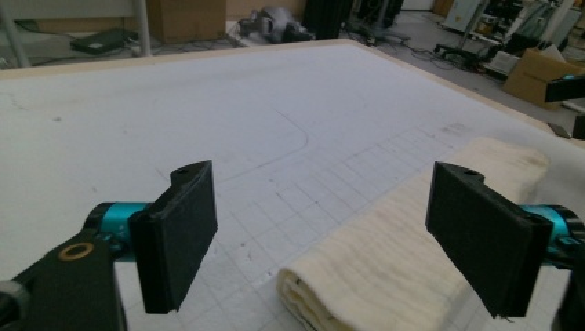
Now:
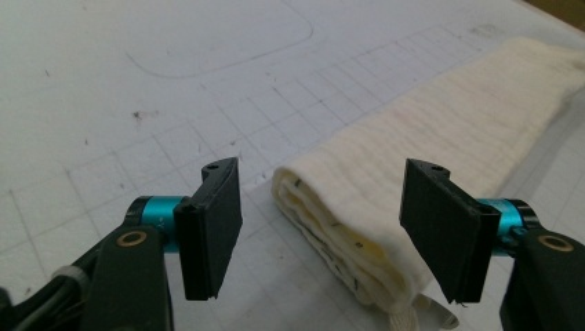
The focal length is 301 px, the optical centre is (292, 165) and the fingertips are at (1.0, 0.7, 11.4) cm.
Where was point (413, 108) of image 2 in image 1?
[394, 207]
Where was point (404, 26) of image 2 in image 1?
[385, 130]
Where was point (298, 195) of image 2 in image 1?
[299, 292]
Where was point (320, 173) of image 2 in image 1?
[316, 272]
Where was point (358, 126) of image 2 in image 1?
[346, 226]
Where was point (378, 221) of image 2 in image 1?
[366, 314]
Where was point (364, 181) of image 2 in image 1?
[354, 277]
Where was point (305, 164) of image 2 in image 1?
[303, 265]
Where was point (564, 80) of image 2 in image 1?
[523, 175]
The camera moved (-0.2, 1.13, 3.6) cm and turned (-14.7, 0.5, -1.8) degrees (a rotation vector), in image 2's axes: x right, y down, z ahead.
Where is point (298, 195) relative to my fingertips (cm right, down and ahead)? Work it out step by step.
Same point in image 1: (299, 292)
Lens distortion: small, but the point shifts too little to triangulate reliably
Depth by eye ≈ 12.7 cm
Right of the camera = (x - centre x) × depth / focal length = (298 - 292) × 12.7 / 301 = 0.3 cm
Down from the camera = (y - centre y) × depth / focal length = (195 - 165) × 12.7 / 301 = 1.3 cm
Offset = (right, down, depth) - fingertips = (0.3, 1.3, 12.7) - (1.0, 0.7, 11.4) = (-0.7, 0.6, 1.3) cm
Would closing now pinch that exact spot? maybe
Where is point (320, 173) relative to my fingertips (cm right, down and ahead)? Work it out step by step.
Same point in image 1: (316, 272)
Lens distortion: small
Corrected for the turn = (316, 272) rotated by (14.7, -0.5, 1.8) degrees = (310, 191)
Disparity in y = 191 - 173 = 18 px
Pixels from centre = 191 - 165 = 26 px
Depth = (focal length × move down - pixels from centre × move ahead) / disparity = (301 × 1.13 - 26 × 3.6) / 18 = (340.13 - 93.6) / 18 = 246.53 / 18 = 13.7 cm
Right of the camera = (x - centre x) × depth / focal length = (320 - 292) × 13.7 / 301 = 1.3 cm
Down from the camera = (y - centre y) × depth / focal length = (173 - 165) × 13.7 / 301 = 0.4 cm
Offset = (right, down, depth) - fingertips = (1.3, 0.4, 13.7) - (1.0, 0.7, 11.4) = (0.3, -0.3, 2.3) cm
Would closing now pinch that exact spot? no
